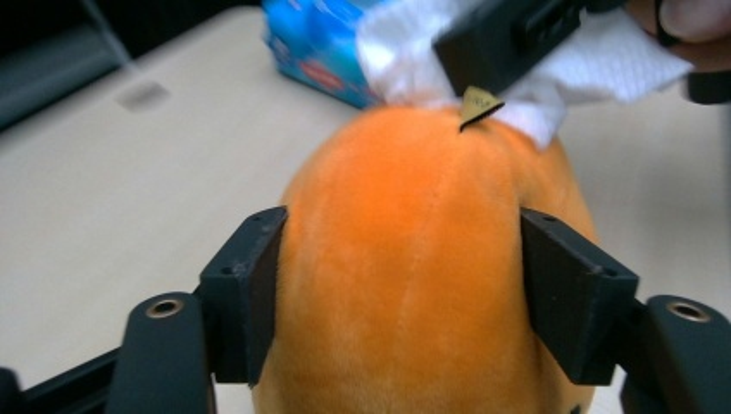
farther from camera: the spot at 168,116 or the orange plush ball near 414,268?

The spot at 168,116

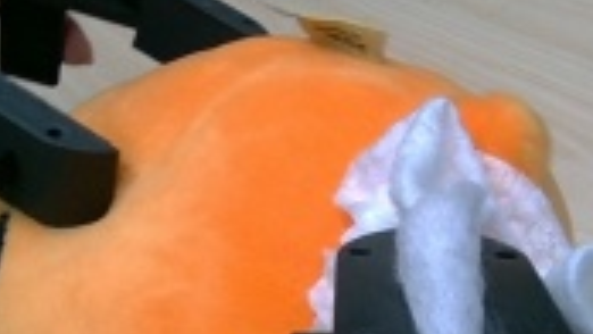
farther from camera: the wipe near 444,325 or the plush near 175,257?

The plush

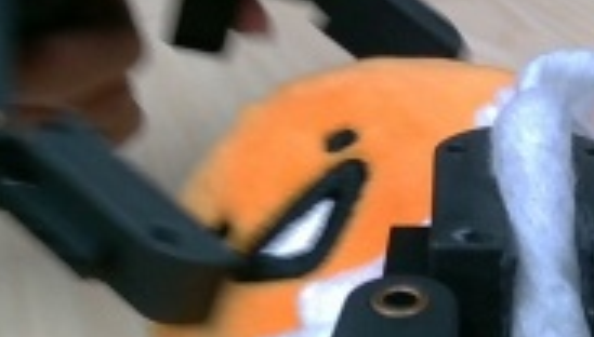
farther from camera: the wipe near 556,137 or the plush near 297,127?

The plush

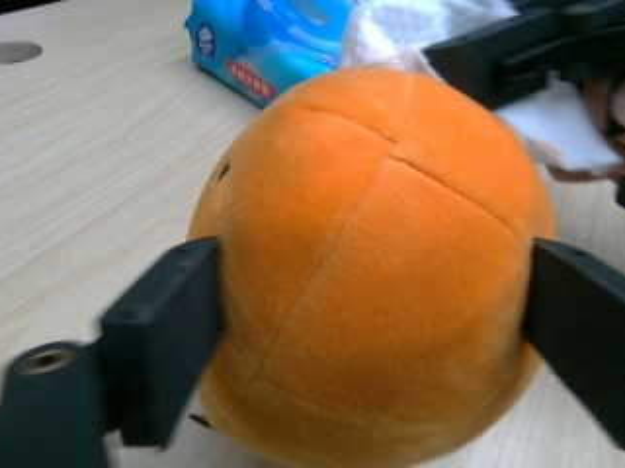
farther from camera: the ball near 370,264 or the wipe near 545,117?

The wipe

